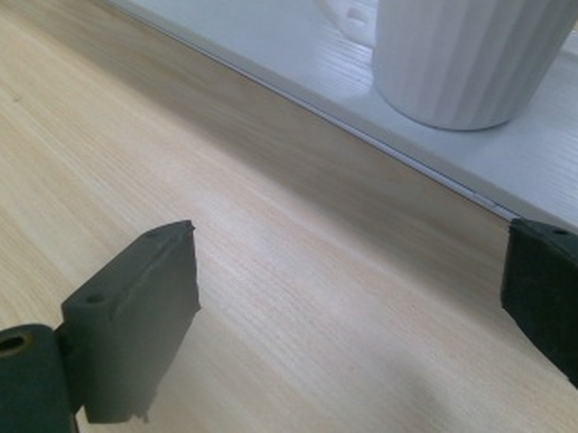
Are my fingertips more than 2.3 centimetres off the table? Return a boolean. True
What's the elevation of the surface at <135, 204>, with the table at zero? Its height is 0.0 centimetres.
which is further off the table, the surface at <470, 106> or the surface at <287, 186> It's the surface at <470, 106>.
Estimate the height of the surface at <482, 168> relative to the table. It's 1.6 centimetres up.
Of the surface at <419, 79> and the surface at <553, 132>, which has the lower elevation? The surface at <553, 132> is lower.
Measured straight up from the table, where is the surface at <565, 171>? Its height is 1.5 centimetres.
